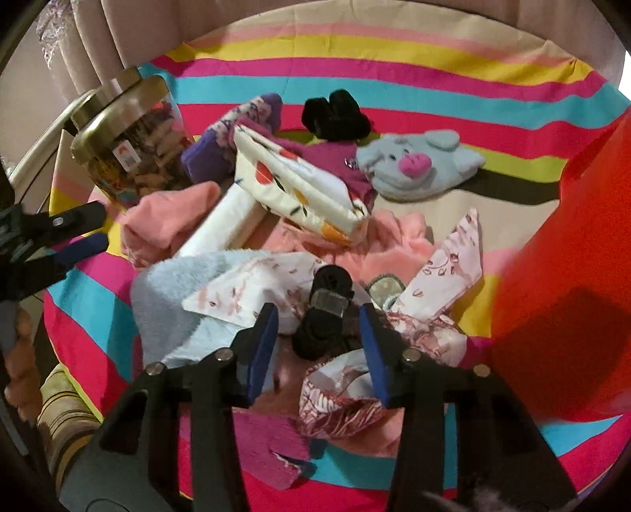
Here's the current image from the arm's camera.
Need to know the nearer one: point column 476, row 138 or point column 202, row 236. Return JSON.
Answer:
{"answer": "point column 202, row 236"}
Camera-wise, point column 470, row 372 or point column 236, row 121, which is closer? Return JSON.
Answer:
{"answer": "point column 470, row 372"}
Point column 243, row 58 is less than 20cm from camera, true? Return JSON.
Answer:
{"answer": false}
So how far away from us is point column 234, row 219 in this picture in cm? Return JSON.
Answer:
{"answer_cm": 17.7}
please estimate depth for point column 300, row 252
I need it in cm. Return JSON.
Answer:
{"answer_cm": 15.2}
